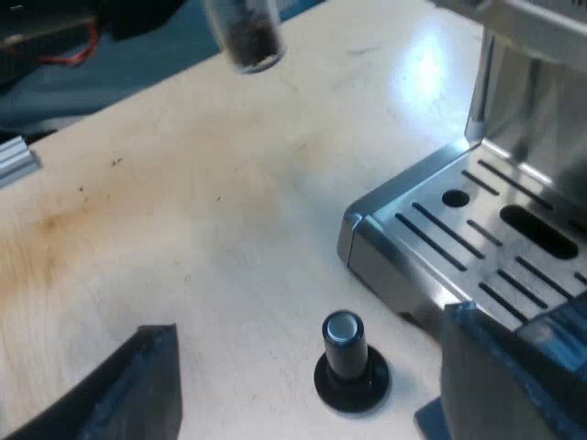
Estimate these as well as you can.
Q1. Width across the black-knobbed tamper, please. Measure in cm. Answer in JSON.
A1. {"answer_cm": 4.6}

Q2. what depth is the pale wooden counter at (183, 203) at
Measure in cm. Answer in JSON.
A2. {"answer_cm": 52.7}

Q3. Estimate depth: the black-knobbed tamper. Measure in cm. Answer in JSON.
A3. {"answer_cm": 34.0}

